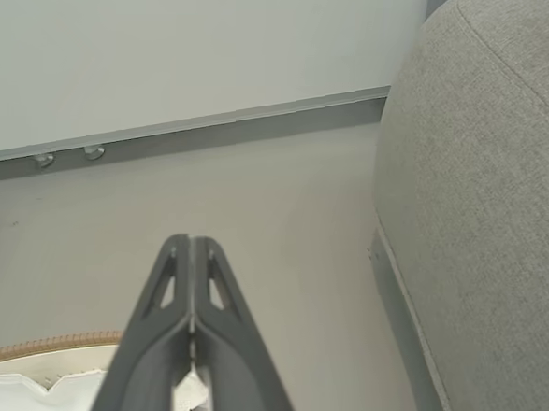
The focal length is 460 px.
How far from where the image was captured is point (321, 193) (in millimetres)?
696

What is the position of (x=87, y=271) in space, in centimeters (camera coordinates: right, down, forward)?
(-26.7, 9.6, 62.3)

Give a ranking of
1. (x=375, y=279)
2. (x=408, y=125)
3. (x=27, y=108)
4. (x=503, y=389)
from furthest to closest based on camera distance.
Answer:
(x=27, y=108), (x=375, y=279), (x=408, y=125), (x=503, y=389)

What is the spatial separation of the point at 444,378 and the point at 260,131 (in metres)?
0.53

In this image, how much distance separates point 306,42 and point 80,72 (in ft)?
1.08

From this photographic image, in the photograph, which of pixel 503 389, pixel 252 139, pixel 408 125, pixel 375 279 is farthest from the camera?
pixel 252 139

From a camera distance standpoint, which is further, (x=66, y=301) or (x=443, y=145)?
(x=66, y=301)

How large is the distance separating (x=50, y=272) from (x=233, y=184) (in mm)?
310

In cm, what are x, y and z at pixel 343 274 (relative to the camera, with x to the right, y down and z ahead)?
(8.3, 8.6, 59.7)

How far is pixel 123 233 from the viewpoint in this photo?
0.67m

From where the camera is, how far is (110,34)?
1.995ft

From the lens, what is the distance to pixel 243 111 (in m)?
0.73

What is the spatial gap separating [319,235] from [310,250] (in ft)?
0.09

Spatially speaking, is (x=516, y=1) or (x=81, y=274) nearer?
(x=516, y=1)

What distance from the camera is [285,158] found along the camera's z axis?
755mm

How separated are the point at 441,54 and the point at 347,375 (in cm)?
32.6

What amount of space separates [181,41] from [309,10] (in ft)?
0.57

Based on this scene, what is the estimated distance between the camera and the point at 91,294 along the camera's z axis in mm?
594

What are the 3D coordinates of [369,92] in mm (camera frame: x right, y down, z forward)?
(141, -172, 740)

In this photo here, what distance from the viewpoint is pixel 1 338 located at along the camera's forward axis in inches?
21.74

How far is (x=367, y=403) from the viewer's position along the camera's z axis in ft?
1.59

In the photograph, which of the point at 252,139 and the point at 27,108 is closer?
the point at 27,108

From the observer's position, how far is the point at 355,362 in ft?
1.69
